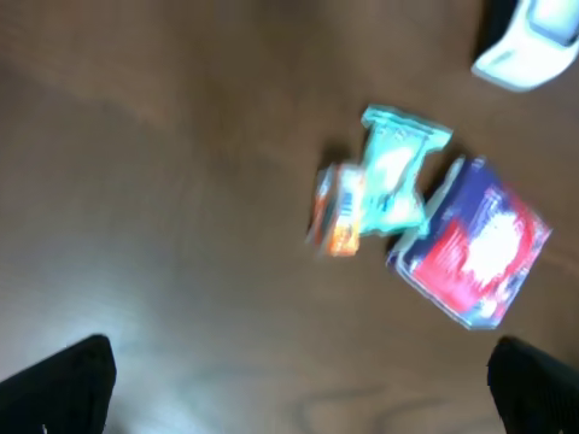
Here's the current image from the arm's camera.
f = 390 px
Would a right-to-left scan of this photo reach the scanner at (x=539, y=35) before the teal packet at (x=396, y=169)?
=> yes
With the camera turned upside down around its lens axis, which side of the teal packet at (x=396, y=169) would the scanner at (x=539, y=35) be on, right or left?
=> left
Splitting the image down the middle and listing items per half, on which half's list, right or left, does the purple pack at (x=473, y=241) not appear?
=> left
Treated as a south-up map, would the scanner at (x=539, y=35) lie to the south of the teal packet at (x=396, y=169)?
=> yes
